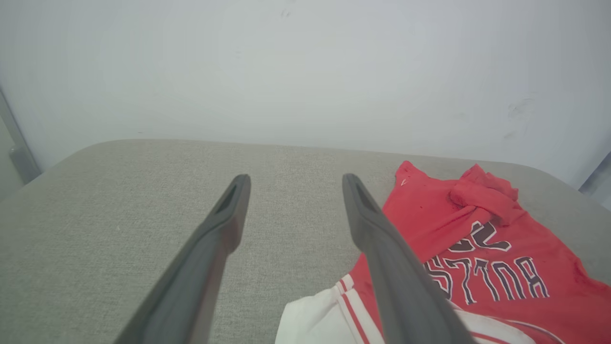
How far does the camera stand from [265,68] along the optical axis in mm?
585

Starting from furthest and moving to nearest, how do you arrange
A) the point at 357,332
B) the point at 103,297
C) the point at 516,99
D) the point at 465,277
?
the point at 516,99, the point at 465,277, the point at 103,297, the point at 357,332

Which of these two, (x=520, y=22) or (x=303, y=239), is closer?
(x=303, y=239)

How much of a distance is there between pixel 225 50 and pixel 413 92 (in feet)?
1.666

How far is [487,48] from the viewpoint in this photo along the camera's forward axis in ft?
1.978

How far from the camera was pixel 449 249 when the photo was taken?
0.290 m

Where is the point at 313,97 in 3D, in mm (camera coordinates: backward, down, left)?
(-632, -177, -26)

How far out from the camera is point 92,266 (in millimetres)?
223

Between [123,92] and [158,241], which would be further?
[123,92]

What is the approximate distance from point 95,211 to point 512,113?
103.2 centimetres

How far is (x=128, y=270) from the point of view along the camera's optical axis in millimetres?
224

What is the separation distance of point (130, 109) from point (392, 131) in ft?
2.411

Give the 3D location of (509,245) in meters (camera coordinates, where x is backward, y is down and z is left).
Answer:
(-0.302, 0.112, -0.276)

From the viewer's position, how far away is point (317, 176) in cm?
40.6

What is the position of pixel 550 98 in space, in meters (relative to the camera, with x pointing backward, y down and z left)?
(-0.689, -0.202, -0.770)

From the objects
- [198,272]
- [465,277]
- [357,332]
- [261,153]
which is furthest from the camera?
[261,153]

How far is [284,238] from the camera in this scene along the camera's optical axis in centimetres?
28.0

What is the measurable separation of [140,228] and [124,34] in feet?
1.650

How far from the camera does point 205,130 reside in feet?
2.151

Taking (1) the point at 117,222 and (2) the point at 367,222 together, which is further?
(1) the point at 117,222

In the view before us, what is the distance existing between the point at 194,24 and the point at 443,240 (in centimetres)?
64.1

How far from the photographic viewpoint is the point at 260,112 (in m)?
0.640

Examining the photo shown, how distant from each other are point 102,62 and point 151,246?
21.79 inches
